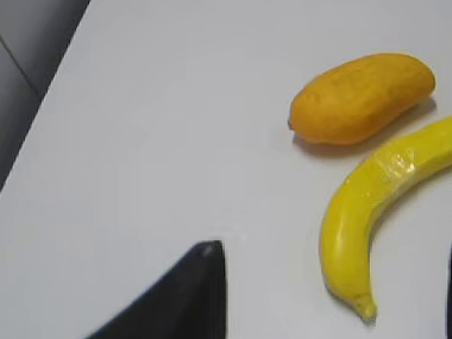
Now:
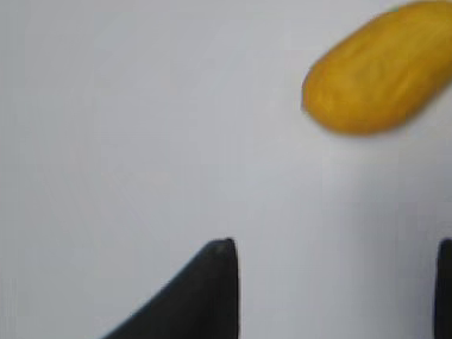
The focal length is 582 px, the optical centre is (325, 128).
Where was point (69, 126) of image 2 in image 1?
[58, 177]
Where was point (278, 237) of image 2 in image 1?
[245, 266]
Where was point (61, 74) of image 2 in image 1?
[58, 136]
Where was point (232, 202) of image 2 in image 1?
[202, 237]
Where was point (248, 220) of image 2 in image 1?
hidden
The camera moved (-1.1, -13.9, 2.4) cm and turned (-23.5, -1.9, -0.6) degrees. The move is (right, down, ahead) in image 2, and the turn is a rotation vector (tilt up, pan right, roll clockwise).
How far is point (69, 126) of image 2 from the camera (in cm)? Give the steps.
Match in image 1: (58, 177)
Lens distortion: small
With the camera's turn undone = (58, 177) rotated by (23.5, 1.9, 0.6) degrees = (69, -71)
Shift in y = -71 − 126 = -197 px
Pixels from centre = -71 − 128 = -199 px
Depth = (focal length × move down − pixels from centre × move ahead) / shift = (582 × (-13.9) − (-199) × 2.4) / (-197) = (-8089.8 − (-477.6)) / (-197) = -7612.2 / (-197) = 38.6 cm
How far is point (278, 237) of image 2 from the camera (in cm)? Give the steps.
Match in image 1: (245, 266)
Lens distortion: small
With the camera's turn undone = (245, 266) rotated by (23.5, 1.9, 0.6) degrees = (265, 23)
Shift in y = 23 − 237 = -214 px
Pixels from centre = 23 − 128 = -105 px
Depth = (focal length × move down − pixels from centre × move ahead) / shift = (582 × (-13.9) − (-105) × 2.4) / (-214) = (-8089.8 − (-252)) / (-214) = -7837.8 / (-214) = 36.6 cm
